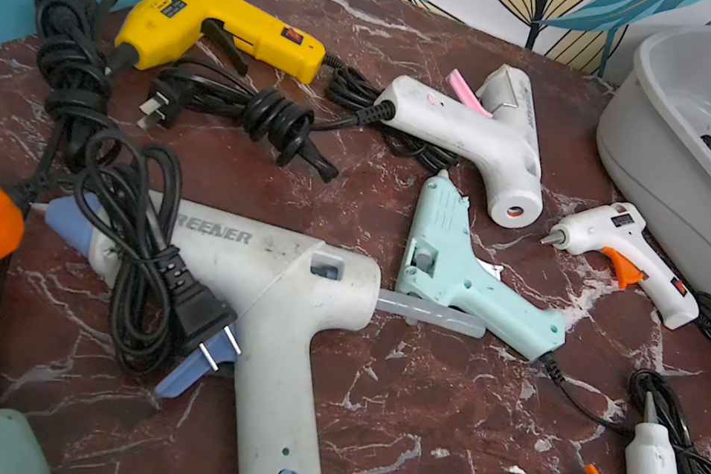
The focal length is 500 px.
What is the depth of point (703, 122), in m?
0.633
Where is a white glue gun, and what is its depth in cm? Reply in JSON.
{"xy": [607, 228], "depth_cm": 40.8}
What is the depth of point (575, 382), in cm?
34.5
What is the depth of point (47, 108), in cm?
26.0
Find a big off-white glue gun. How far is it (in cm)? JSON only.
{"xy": [300, 286], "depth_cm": 25.0}
